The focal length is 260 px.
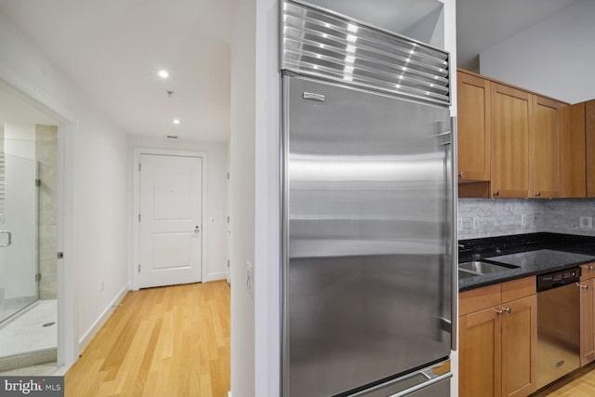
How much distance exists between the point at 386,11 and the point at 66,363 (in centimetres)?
347

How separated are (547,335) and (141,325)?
12.1 feet

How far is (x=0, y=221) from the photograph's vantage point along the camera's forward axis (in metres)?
2.49

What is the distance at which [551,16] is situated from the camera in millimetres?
2494

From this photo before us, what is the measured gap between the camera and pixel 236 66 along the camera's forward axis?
1456 mm

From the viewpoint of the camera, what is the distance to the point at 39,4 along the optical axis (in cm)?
146

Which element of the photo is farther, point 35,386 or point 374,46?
point 35,386

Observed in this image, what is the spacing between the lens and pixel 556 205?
2795 millimetres

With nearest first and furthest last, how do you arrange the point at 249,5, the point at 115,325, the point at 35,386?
the point at 249,5 < the point at 35,386 < the point at 115,325

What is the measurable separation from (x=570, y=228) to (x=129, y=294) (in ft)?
18.4

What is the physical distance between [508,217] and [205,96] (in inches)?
131

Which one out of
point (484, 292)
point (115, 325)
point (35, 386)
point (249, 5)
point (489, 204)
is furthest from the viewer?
point (115, 325)

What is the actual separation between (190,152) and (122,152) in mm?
985

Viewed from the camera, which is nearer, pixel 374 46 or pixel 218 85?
pixel 374 46

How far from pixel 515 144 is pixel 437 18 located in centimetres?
135

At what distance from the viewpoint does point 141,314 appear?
3.29 metres

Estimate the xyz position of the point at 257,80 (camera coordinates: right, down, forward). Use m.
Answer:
(-0.15, -0.43, 0.97)

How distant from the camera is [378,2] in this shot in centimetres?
123

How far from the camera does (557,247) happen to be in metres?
2.55

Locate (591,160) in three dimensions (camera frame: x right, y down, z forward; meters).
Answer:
(2.61, -0.34, 2.34)

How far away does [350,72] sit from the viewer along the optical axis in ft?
3.43

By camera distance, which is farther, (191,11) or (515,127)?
(515,127)

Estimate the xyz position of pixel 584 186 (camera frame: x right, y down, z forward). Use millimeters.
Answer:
(2573, -108, 2369)
